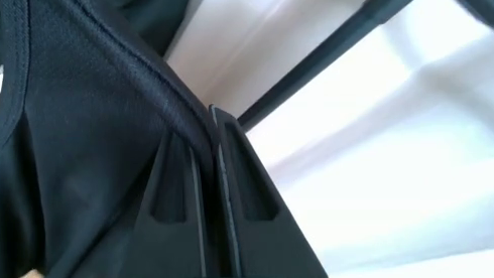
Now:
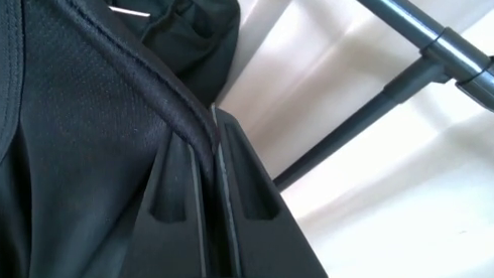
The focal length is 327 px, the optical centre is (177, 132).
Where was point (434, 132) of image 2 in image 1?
[406, 71]
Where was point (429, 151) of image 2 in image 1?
[400, 93]
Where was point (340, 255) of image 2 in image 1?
[302, 203]
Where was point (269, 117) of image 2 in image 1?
[233, 58]
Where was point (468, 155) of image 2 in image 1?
[439, 96]
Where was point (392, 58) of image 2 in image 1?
out of view
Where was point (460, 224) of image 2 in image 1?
[422, 169]
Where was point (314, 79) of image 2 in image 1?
[281, 12]
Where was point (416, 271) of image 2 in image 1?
[376, 217]
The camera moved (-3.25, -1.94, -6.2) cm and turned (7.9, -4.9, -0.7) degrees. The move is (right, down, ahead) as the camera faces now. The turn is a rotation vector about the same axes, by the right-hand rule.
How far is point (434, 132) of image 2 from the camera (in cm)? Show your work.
Same point in image 1: (406, 71)
Lens distortion: small
Corrected for the turn = (406, 71) rotated by (-7.9, 4.9, 0.7) degrees = (447, 117)
Shift in y = 117 - 132 = -15 px
Pixels from centre = 117 - 132 = -15 px
Depth = (focal length · move down - pixels from centre · move ahead) / shift = (327 · (-1.94) - (-15) · (-6.2)) / (-15) = (-634.38 - 93) / (-15) = -727.38 / (-15) = 48.5 cm
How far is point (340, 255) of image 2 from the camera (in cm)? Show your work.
Same point in image 1: (302, 203)
Lens distortion: small
Corrected for the turn = (302, 203) rotated by (-7.9, 4.9, 0.7) degrees = (340, 258)
Shift in y = 258 - 255 = 3 px, too small to triangulate
Estimated depth ≈ 71.8 cm
